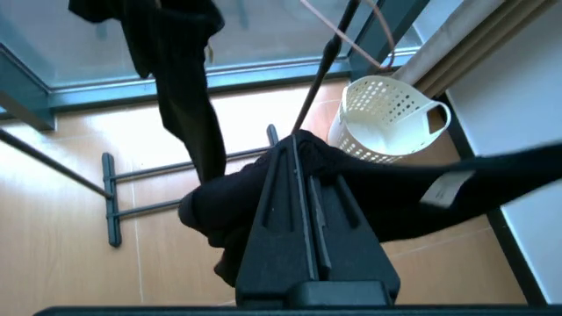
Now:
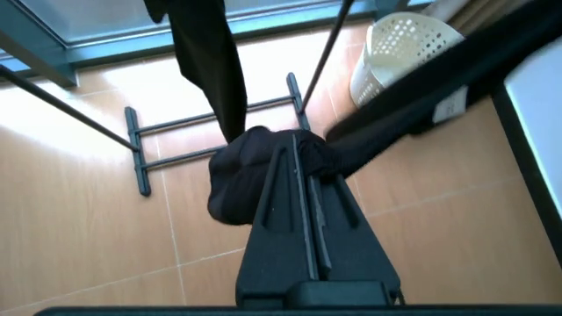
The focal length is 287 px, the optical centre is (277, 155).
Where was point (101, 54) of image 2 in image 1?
[84, 100]
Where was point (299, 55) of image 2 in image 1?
[278, 108]
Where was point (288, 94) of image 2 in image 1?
[268, 145]
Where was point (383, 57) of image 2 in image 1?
[358, 113]
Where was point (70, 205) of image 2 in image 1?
[29, 256]
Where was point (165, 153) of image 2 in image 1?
[140, 201]
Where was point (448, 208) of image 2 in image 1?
[424, 261]
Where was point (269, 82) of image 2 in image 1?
[249, 132]
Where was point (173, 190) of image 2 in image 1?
[145, 241]
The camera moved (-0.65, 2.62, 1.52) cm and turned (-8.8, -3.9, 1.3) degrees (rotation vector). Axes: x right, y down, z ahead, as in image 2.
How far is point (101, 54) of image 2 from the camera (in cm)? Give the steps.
In image 1: (84, 100)
Lens distortion: small
Without the rotation = (84, 100) rotated by (8.8, 3.9, -1.3) degrees = (103, 60)
Parallax in y = 60 - 54 = 6 px, too small to triangulate
Depth by eye: about 128.7 cm
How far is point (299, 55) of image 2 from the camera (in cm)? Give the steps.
In image 1: (278, 108)
Lens distortion: small
Without the rotation = (278, 108) rotated by (8.8, 3.9, -1.3) degrees = (296, 61)
Parallax in y = 61 - 55 = 6 px, too small to triangulate
Depth by eye: about 142.3 cm
